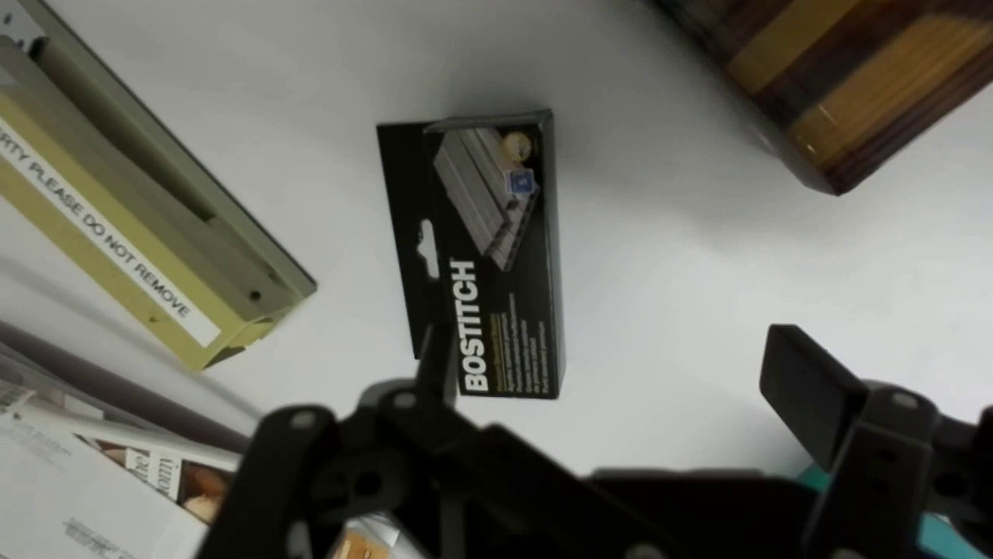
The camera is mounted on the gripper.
> Estimate depth: the dark card package at (467, 165).
approximately 19.9 cm
> The dark card package at (467, 165) — how long is it?
approximately 11.0 cm
